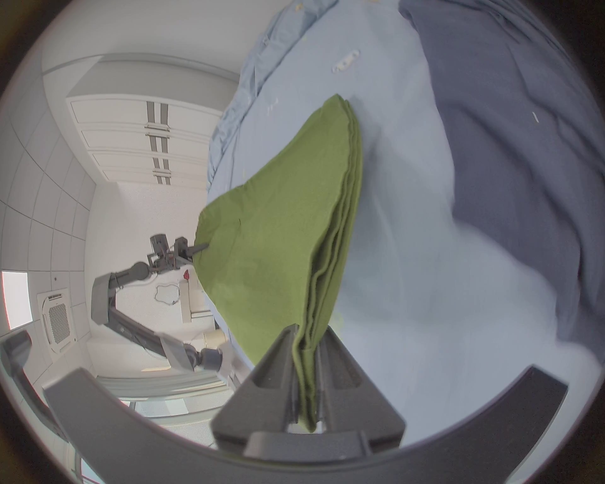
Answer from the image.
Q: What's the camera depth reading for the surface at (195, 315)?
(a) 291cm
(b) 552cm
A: (a) 291cm
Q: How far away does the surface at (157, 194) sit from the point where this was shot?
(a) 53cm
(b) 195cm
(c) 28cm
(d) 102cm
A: (b) 195cm
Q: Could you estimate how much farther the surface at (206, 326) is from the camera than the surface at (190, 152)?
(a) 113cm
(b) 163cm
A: (b) 163cm
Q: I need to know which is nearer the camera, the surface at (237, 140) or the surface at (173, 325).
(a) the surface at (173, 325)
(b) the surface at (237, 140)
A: (b) the surface at (237, 140)
